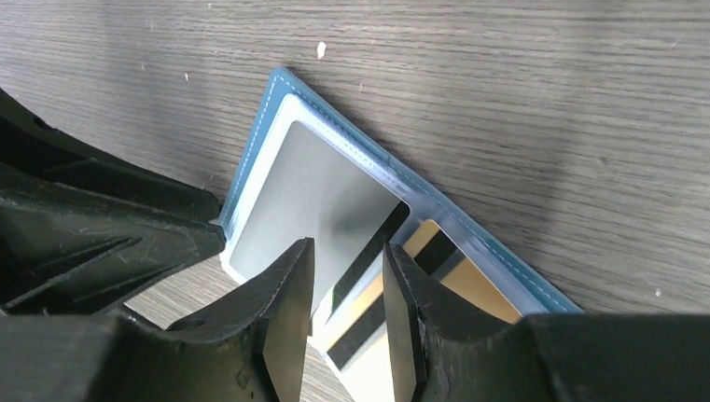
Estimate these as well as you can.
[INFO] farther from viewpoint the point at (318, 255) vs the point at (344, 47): the point at (318, 255)
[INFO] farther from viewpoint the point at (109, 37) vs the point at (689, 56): the point at (109, 37)
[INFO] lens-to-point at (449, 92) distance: 131 mm
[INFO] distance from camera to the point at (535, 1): 111 mm
